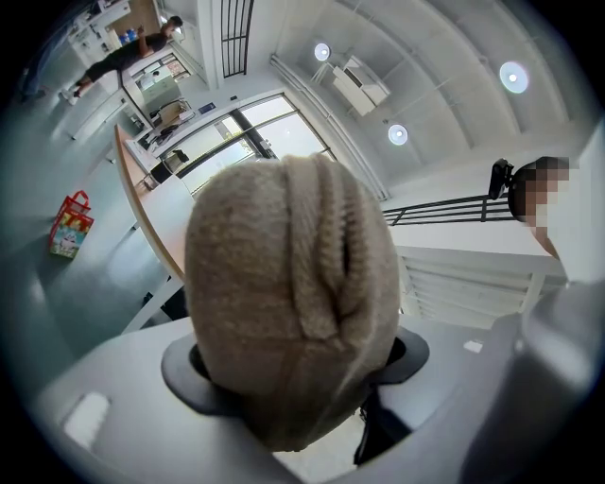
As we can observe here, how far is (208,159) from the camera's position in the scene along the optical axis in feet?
9.267

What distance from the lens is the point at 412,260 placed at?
1.767m

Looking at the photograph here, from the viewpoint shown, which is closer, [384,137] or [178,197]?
[178,197]

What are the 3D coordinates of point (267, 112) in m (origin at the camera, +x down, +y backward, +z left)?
(-3.650, -3.219, 1.013)

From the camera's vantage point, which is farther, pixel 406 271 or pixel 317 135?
pixel 317 135

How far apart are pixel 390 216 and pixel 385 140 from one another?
2.535m

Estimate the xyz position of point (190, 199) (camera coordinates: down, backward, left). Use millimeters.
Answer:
(-345, -1039, 980)

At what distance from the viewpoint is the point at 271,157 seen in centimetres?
323.5

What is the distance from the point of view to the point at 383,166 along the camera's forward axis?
381.9 cm

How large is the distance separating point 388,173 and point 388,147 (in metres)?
0.801

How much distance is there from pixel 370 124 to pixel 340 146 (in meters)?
1.207

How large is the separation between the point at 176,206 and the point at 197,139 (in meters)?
3.687

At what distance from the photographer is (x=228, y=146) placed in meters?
2.958

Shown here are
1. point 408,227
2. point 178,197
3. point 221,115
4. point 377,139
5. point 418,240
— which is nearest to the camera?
point 178,197

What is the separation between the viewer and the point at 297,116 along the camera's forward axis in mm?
3488

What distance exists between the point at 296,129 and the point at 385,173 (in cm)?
296.5

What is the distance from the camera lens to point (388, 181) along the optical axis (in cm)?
387.8

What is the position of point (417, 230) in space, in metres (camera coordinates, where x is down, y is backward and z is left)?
(-0.126, -1.672, -1.598)

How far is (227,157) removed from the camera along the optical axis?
2.971 m

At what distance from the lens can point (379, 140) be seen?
11.319ft

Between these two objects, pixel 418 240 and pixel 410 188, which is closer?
pixel 418 240

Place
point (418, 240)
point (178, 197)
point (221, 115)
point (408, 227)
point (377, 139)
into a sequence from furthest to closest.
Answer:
1. point (377, 139)
2. point (221, 115)
3. point (408, 227)
4. point (418, 240)
5. point (178, 197)

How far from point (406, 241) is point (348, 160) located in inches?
118.61
